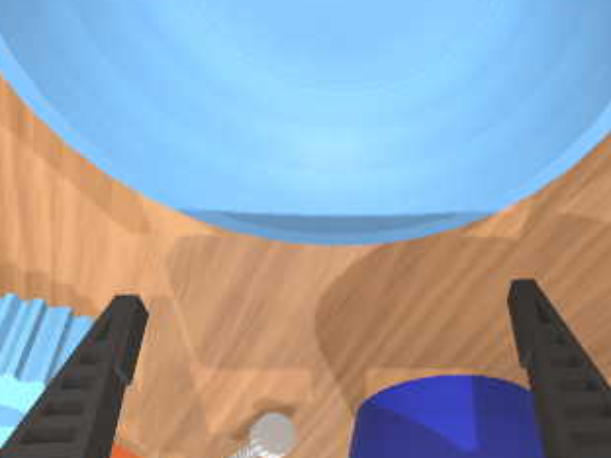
Tell me how far into the scene the bolt at 265,441 sits, measured from the camera. Roughly is fine. ~20 cm.
I'm trying to figure out how much farther back the spot at 4,186 is than the spot at 308,22. Any idea? Roughly is fine. ~4 cm.
Compared with the spot at 596,157, is the spot at 318,286 farther from the camera? True or false? True.
Estimate, in the real 3D scene, the distance from the spot at 4,186 to the bowl at 324,32. Roughly is fine. ~8 cm.
At what distance from the camera does the bowl at 324,32 appear? Roughly is fine. ~10 cm.
Depth estimate for the spot at 343,116, please. Roughly is fine. ~10 cm.
